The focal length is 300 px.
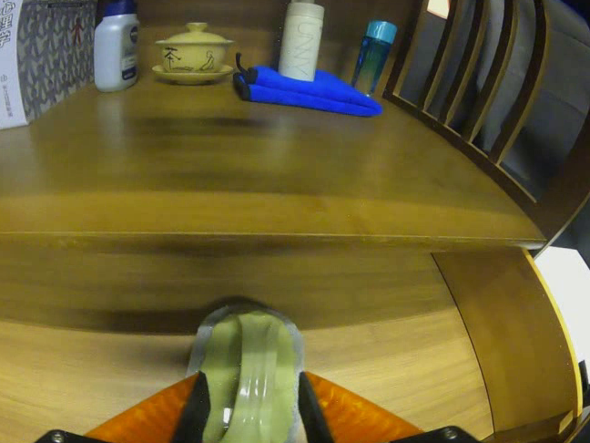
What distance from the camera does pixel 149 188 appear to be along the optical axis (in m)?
0.123

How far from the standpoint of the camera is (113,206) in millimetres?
109

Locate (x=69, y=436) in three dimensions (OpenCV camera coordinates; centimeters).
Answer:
(-6.7, 7.4, 4.7)

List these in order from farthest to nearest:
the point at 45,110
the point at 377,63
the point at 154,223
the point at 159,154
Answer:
the point at 377,63
the point at 45,110
the point at 159,154
the point at 154,223

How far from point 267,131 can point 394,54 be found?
1.119 feet

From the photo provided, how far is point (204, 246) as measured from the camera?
112mm

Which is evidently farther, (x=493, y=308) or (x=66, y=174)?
(x=493, y=308)

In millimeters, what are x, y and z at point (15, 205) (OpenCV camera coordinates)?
(-130, -15, 94)

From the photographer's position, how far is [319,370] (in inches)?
7.12

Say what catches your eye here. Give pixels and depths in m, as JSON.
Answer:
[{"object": "lidded teacup", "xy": [194, 52], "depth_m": 0.227}, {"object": "folded blue cloth", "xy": [309, 90], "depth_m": 0.255}]

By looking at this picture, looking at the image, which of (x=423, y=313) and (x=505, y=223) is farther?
(x=423, y=313)

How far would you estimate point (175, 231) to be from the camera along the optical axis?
10.7 centimetres

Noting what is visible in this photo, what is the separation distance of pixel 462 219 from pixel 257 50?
34.1 centimetres

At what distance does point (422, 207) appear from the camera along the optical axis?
0.168 m

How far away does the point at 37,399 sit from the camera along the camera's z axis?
0.103m

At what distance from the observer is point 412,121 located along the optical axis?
340 mm

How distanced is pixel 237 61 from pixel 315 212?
290mm

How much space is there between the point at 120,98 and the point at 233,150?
147 mm
